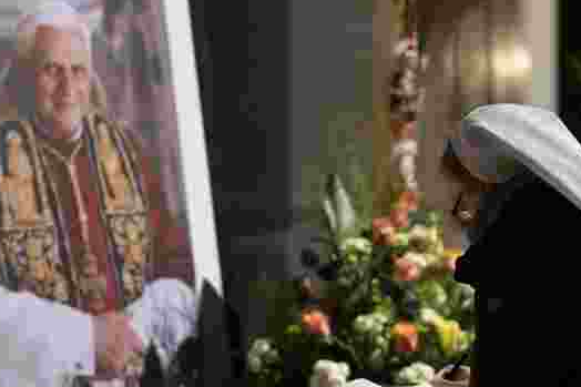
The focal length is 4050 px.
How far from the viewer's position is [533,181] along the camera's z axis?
6341 millimetres

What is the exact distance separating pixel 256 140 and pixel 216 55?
374 millimetres

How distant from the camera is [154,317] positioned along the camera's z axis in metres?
8.83

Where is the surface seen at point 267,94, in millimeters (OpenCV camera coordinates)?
(-57, -248, 10198)

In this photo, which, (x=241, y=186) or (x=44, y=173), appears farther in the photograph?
(x=241, y=186)

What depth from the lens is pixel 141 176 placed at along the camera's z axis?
29.2 feet

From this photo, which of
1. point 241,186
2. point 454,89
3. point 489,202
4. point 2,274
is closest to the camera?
point 489,202

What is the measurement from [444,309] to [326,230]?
0.43 meters

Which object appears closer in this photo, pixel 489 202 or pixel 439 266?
pixel 489 202

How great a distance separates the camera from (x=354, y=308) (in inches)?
347

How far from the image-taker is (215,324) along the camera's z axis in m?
8.94

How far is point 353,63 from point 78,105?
4.89 feet

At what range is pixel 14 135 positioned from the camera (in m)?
8.67

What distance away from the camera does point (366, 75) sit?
10.2 meters

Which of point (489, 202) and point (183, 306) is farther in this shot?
point (183, 306)

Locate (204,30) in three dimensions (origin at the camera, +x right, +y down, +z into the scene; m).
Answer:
(-0.19, -0.37, 9.09)

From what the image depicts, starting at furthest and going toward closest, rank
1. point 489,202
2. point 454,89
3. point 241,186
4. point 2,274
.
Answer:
point 454,89 > point 241,186 > point 2,274 > point 489,202

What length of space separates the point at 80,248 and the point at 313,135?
1539 mm

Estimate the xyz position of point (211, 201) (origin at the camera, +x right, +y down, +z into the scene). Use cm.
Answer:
(-18, 2, 902)

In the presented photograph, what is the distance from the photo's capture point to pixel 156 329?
883cm

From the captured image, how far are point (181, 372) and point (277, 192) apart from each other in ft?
4.82

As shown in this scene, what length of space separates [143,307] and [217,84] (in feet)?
6.04

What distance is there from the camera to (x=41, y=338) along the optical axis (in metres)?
8.57
